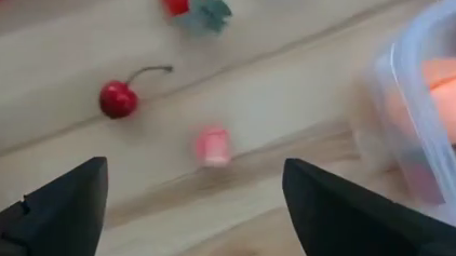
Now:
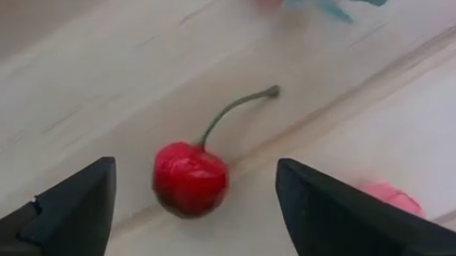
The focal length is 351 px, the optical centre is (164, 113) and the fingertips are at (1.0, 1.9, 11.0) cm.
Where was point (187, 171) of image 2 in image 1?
[117, 95]
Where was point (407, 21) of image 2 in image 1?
[235, 47]
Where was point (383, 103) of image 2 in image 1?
[222, 86]
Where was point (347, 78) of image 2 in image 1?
[206, 70]
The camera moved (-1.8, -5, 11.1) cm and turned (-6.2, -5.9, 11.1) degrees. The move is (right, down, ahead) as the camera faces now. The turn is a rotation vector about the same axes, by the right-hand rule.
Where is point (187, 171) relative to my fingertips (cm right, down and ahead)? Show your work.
Same point in image 1: (117, 95)
Lens distortion: small
With the camera's turn undone = (117, 95) rotated by (6.2, 5.9, -11.1) degrees = (147, 63)
Shift in y = 63 - 171 = -108 px
Pixels from centre = 63 - 113 = -50 px
Depth = (focal length * move down - pixels from centre * move ahead) / shift = (351 * (-5) - (-50) * 11.1) / (-108) = (-1755 - (-555)) / (-108) = -1200 / (-108) = 11.1 cm
Right of the camera = (x - centre x) * depth / focal length = (187 - 164) * 11.1 / 351 = 0.7 cm
Down from the camera = (y - centre y) * depth / focal length = (171 - 113) * 11.1 / 351 = 1.8 cm
Offset = (right, down, depth) - fingertips = (0.7, 1.8, 11.1) - (1.0, 1.9, 11.0) = (-0.3, -0.1, 0.1) cm
Between the fingers? yes
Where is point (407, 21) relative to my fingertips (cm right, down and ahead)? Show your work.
Same point in image 1: (235, 47)
Lens distortion: small
With the camera's turn undone = (235, 47) rotated by (6.2, 5.9, -11.1) degrees = (257, -12)
Shift in x = 257 - 407 = -150 px
Pixels from centre = 257 - 164 = 93 px
Depth = (focal length * move right - pixels from centre * move ahead) / shift = (351 * (-1.8) - 93 * 11.1) / (-150) = (-631.8 - 1032.3) / (-150) = -1664.1 / (-150) = 11.1 cm
Right of the camera = (x - centre x) * depth / focal length = (407 - 164) * 11.1 / 351 = 7.7 cm
Down from the camera = (y - centre y) * depth / focal length = (21 - 113) * 11.1 / 351 = -2.9 cm
Offset = (right, down, depth) - fingertips = (7.7, -2.9, 11.1) - (1.0, 1.9, 11.0) = (6.7, -4.8, 0.1) cm
Between the fingers? no
